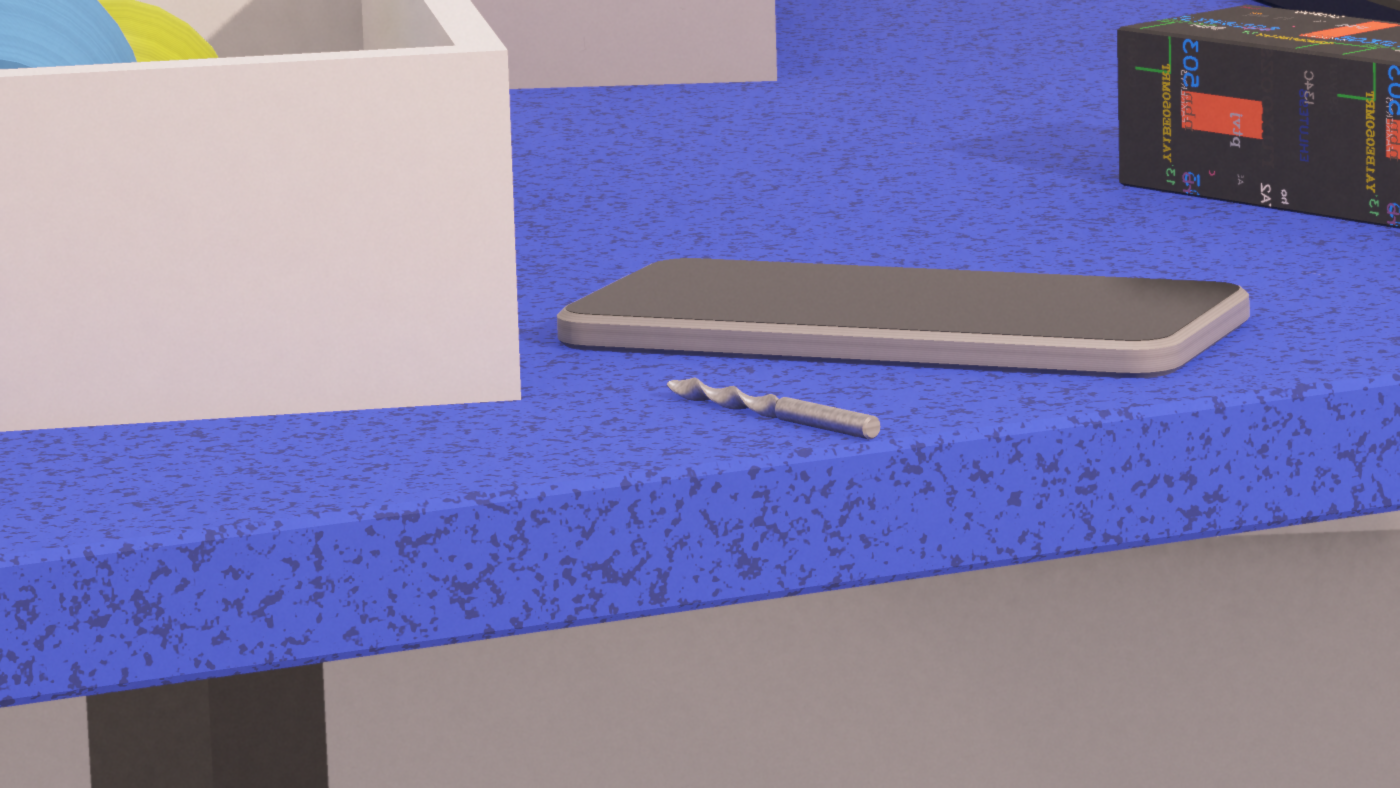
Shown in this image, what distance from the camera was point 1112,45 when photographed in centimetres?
167.6

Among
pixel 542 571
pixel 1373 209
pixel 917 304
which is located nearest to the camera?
pixel 542 571

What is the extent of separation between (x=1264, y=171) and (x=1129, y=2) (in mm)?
348

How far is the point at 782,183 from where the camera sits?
147.2 centimetres

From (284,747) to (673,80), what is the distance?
142.4 cm

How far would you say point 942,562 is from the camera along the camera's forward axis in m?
1.188

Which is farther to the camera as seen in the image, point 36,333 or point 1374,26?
point 1374,26

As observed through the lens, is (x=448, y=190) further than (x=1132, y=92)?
No

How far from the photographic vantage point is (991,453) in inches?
46.76

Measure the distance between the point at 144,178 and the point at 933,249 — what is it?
0.797ft

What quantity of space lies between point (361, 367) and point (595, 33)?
16.57 inches

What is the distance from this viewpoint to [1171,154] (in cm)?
143.8

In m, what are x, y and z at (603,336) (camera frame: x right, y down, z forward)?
(-0.021, -0.013, 1.272)

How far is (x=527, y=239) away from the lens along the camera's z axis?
1407mm

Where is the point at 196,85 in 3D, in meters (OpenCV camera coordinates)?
(-0.105, -0.064, 1.204)

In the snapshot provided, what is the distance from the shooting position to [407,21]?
133.1 cm

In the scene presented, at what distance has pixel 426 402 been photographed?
1.225 m
